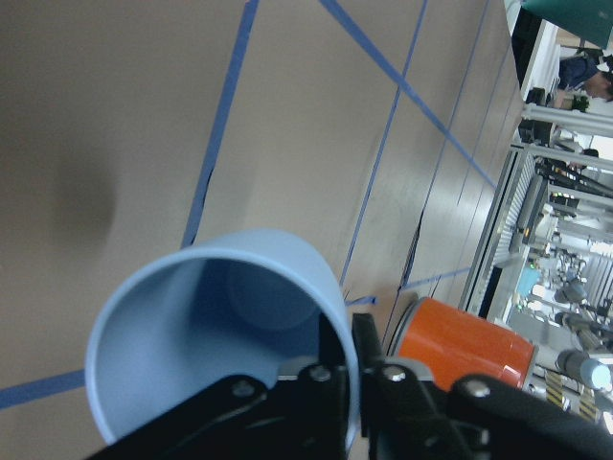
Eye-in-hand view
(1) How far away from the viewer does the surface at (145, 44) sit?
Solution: 201 mm
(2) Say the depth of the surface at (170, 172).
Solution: 235 mm
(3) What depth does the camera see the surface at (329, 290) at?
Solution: 147 mm
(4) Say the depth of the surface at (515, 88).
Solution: 1098 mm
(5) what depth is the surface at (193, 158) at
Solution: 247 mm
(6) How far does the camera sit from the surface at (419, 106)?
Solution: 536 mm
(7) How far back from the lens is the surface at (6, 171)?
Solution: 167 mm
